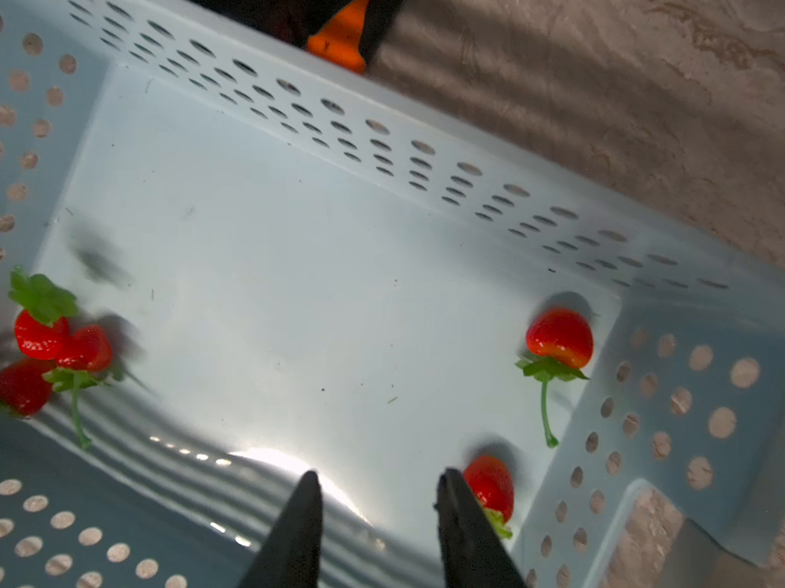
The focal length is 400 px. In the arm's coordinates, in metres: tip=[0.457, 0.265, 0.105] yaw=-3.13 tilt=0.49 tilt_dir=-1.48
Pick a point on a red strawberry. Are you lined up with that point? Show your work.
Red strawberry: at (43, 342)
Where the gripper would land: (397, 392)
Gap right in the image ≈ -0.167 m
Gap up in the image ≈ 0.021 m
Image right, in the arm's axes = (cos(yaw), sin(yaw)) = (cos(-3.13), sin(-3.13)) = (-1.000, -0.012)
Image up, in the arm's axes = (-sin(yaw), cos(yaw)) = (0.012, -1.000)
Move = gap right × image right + gap up × image up = -0.167 × (-1.000, -0.012) + 0.021 × (0.012, -1.000) = (0.167, -0.019) m
Goal = tip + move = (0.457, 0.265) + (0.167, -0.019) = (0.624, 0.246) m
Length of the move = √(0.167² + (-0.019)²) = 0.168 m
Lined up (within 0.02 m)? 0.168 ≥ 0.02, so no
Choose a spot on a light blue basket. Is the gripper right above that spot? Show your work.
Light blue basket: at (324, 252)
Where the gripper would land: (397, 392)
Gap right in the image ≈ -0.034 m
Gap up in the image ≈ 0.062 m
Image right, in the arm's axes = (cos(yaw), sin(yaw)) = (cos(-3.13), sin(-3.13)) = (-1.000, -0.012)
Image up, in the arm's axes = (-sin(yaw), cos(yaw)) = (0.012, -1.000)
Move = gap right × image right + gap up × image up = -0.034 × (-1.000, -0.012) + 0.062 × (0.012, -1.000) = (0.035, -0.062) m
Goal = tip + move = (0.457, 0.265) + (0.035, -0.062) = (0.492, 0.203) m
Length of the move = √(0.035² + (-0.062)²) = 0.071 m
Lined up (within 0.02 m)? 0.071 ≥ 0.02, so no
